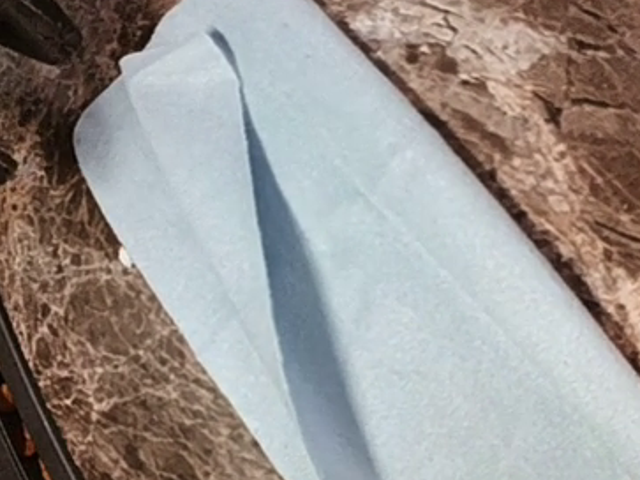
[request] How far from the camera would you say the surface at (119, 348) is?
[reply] 12.9 cm.
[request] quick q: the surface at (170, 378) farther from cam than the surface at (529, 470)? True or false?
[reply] True.
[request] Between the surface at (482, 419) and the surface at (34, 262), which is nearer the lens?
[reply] The surface at (482, 419).
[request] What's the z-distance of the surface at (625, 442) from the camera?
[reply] 8.3 cm.
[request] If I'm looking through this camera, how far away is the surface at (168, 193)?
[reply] 12.7 cm.
